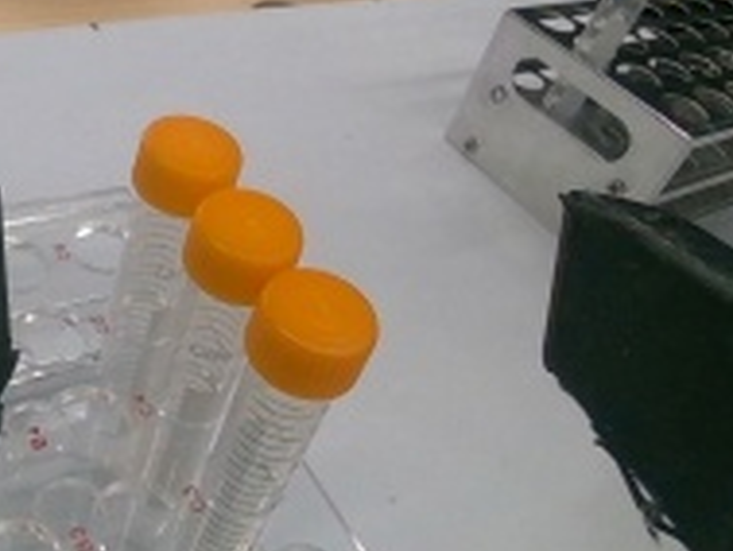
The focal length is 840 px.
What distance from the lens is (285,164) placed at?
15.00 inches

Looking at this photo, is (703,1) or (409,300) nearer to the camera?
(409,300)

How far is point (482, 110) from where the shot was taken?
41.8cm

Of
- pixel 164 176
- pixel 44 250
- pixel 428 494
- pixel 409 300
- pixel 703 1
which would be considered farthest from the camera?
pixel 703 1

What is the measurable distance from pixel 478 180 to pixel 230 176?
0.271 m

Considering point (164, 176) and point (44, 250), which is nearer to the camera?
point (164, 176)

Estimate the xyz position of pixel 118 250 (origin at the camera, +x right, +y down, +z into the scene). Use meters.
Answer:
(-0.063, -0.006, 0.208)

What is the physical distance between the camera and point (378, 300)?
336 mm

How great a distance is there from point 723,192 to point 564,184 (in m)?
0.079

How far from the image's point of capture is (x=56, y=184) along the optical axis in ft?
1.047

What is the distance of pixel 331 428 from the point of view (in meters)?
0.282

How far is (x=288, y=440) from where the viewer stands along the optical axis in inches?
5.98

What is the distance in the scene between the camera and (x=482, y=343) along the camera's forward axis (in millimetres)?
338

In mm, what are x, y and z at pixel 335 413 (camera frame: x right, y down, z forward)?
(-11, 46, 288)

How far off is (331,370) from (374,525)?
5.43 inches

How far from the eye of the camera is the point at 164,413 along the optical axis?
177 millimetres

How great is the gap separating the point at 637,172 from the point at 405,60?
0.168 m

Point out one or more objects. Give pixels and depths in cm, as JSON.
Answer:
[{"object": "perforated metal rack", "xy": [513, 126], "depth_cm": 40.8}]
